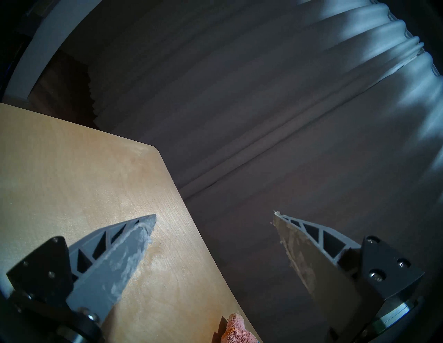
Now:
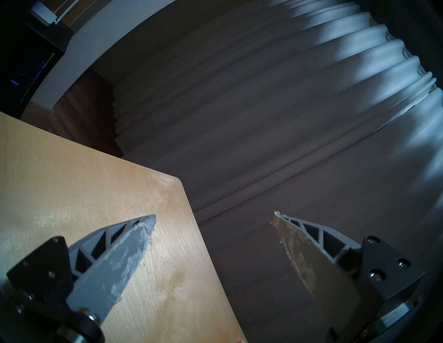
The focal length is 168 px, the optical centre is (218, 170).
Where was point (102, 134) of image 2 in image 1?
[80, 116]
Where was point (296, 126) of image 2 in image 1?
[283, 87]
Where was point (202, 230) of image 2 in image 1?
[193, 203]
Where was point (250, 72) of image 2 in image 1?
[230, 33]
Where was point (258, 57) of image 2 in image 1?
[237, 17]
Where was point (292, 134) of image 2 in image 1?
[279, 96]
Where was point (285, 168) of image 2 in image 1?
[273, 133]
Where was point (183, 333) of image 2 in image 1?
[164, 311]
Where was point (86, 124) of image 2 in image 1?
[63, 109]
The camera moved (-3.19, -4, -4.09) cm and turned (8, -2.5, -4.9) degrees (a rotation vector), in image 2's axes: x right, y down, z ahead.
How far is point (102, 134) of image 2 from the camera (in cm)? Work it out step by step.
Same point in image 1: (80, 116)
Lens distortion: too large to triangulate
Depth by eye ≈ 134.6 cm
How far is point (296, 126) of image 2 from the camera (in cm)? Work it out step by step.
Same point in image 1: (283, 87)
Lens distortion: small
Corrected for the turn = (283, 87) rotated by (-8, 2.5, 4.9) degrees = (293, 119)
Shift in y = 119 − 126 = -7 px, too small to triangulate
Depth by eye ≈ 100.6 cm
